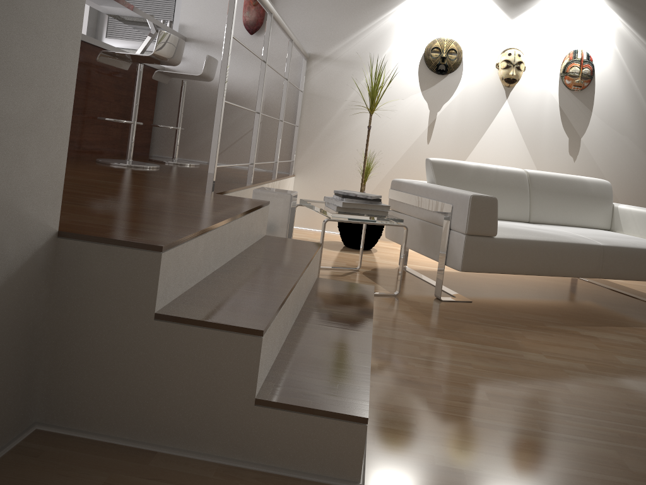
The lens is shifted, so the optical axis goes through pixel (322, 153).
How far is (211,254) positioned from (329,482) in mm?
692

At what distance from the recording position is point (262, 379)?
127cm

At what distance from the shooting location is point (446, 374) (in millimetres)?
1888

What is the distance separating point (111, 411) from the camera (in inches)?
49.1

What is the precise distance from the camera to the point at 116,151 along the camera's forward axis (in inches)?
165

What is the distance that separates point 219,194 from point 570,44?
3.36 m

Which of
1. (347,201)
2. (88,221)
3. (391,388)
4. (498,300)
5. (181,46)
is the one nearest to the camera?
(88,221)

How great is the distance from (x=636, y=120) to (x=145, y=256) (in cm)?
438

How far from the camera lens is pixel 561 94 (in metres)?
4.52

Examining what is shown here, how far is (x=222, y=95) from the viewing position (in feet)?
8.06

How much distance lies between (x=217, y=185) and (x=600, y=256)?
2107mm

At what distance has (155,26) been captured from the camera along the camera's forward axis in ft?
14.1

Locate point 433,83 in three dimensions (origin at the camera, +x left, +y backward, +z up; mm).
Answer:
(-926, -4622, 588)

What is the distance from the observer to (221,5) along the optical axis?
15.8ft

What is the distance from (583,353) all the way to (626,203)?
259 centimetres

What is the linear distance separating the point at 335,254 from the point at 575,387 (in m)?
2.02

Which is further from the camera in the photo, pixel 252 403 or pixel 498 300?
pixel 498 300

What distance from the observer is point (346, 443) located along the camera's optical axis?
1193mm

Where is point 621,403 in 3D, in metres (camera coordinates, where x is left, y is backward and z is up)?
(-0.99, -1.82, -0.82)

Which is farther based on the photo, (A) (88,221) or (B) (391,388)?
(B) (391,388)

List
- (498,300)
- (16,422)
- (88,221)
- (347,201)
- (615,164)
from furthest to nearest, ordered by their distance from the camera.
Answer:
(615,164) → (498,300) → (347,201) → (88,221) → (16,422)

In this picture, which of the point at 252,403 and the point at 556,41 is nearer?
the point at 252,403

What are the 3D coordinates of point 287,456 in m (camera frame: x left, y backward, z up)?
(0.08, -1.21, -0.66)
